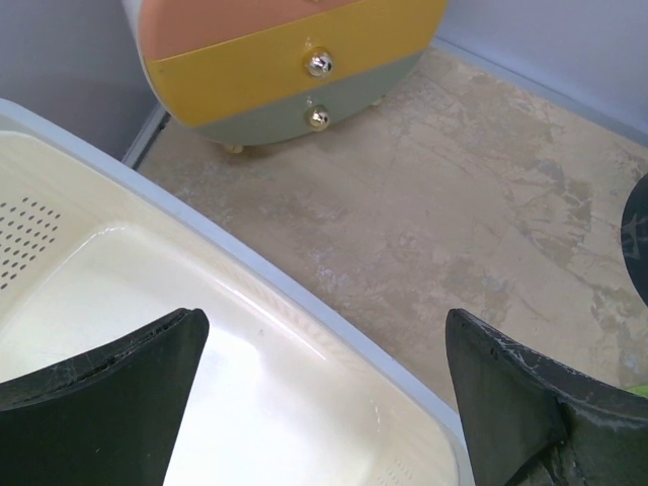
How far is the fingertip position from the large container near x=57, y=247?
around 12.6 in
